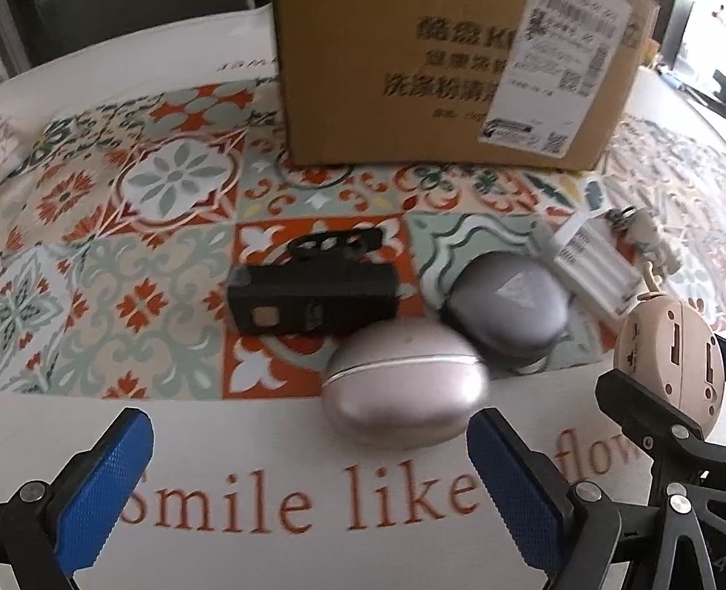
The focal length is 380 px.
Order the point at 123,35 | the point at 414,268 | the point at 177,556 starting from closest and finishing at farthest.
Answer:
the point at 177,556
the point at 414,268
the point at 123,35

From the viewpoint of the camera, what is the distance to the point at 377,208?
217 mm

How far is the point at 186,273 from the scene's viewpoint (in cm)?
18.3

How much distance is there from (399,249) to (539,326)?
0.083 metres

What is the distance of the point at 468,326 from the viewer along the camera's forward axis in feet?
0.509

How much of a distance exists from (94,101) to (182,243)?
10.95 inches

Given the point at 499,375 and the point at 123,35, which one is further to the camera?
the point at 123,35

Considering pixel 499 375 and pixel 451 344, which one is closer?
pixel 451 344

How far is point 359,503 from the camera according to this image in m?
0.132

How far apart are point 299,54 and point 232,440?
18.1 cm

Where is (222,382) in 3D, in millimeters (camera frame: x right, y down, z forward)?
(-60, 38, 154)

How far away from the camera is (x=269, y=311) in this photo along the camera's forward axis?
0.153m

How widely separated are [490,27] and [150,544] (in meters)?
0.287

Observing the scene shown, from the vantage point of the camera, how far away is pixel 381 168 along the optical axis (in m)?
0.237

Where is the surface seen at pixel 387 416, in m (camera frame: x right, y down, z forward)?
(0.009, 0.042, 0.127)

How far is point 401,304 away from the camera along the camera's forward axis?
0.183m

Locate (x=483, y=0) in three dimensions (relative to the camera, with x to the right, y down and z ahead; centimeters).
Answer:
(6.6, -14.6, 14.3)

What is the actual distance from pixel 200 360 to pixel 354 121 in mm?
150

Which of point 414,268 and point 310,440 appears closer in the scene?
point 310,440

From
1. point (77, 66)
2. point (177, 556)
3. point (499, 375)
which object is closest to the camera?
point (177, 556)

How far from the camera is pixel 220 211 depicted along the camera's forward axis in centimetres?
20.8

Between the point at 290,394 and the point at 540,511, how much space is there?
111 mm

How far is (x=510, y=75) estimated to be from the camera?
0.597 ft
